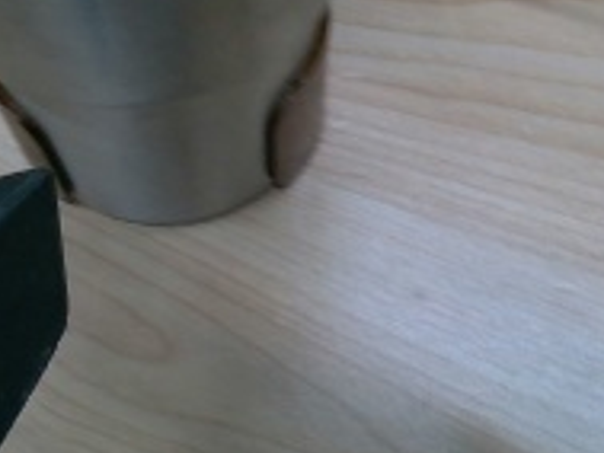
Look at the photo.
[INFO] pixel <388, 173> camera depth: 155 millimetres.
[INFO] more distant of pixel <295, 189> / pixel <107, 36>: Pixel <295, 189>.
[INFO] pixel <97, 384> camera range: 132 millimetres.
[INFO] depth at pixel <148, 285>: 142 millimetres.
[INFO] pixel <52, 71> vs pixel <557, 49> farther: Pixel <557, 49>.
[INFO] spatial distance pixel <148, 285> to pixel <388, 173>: 57 millimetres.
